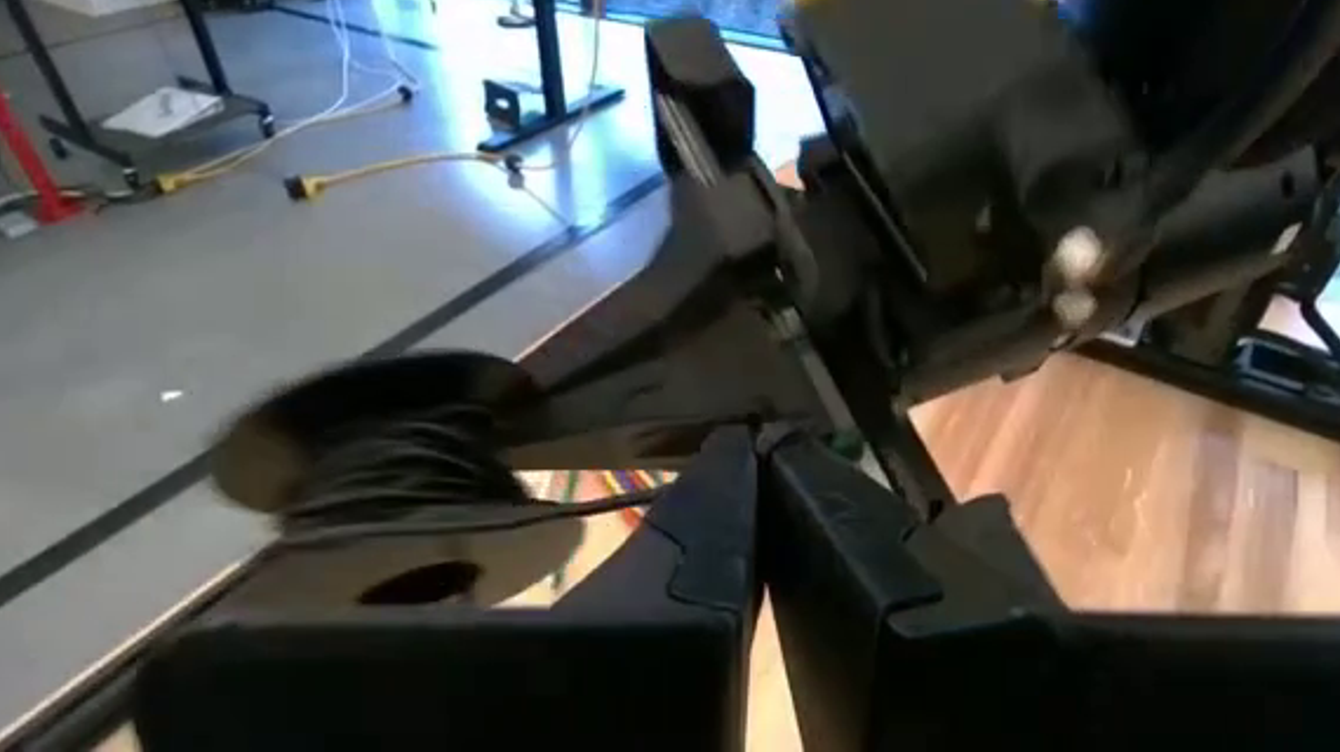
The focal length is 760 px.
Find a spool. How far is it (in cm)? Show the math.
Position in the image: (358, 457)
Endpoints: (220, 486), (516, 477)
Apparent span = √((516 − 220)² + (486 − 477)²) = 296 px
Actual span ≈ 5.5 cm
Distance from the camera = focal length × actual span ÷ apparent span = 760 × 5.5 ÷ 296 = 14.1 cm
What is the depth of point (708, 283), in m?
0.17
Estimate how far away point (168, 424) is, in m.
1.68
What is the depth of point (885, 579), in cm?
6.2
